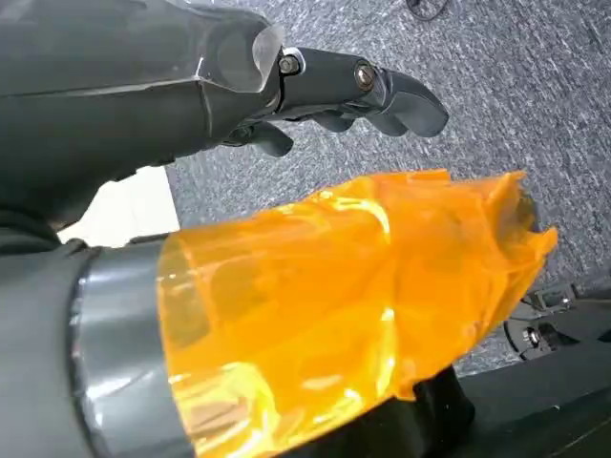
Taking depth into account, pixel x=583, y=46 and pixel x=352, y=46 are 34.9 cm apart.
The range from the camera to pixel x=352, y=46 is 67.6 cm.
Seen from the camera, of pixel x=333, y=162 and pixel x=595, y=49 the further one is pixel x=333, y=162.
